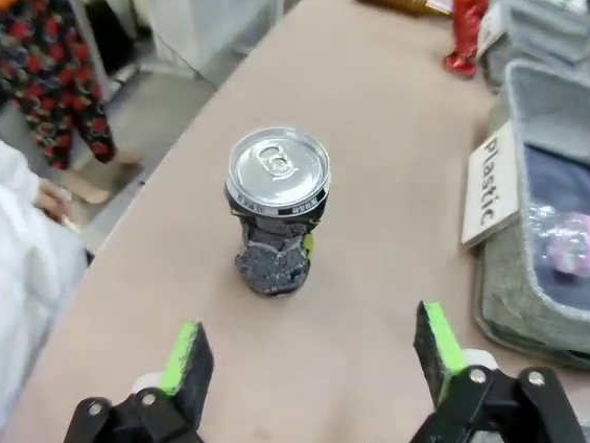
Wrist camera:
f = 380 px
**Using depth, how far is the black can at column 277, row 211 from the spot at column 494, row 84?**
I get 42.0 cm.

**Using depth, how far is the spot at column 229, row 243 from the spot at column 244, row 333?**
I get 7.9 cm.

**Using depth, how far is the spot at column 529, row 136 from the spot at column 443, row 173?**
I get 13.8 cm.

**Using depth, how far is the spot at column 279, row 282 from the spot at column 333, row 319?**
I get 5.2 cm.

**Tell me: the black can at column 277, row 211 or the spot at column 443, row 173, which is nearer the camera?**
The black can at column 277, row 211, I think.

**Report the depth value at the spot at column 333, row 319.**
It's 27.9 cm away.

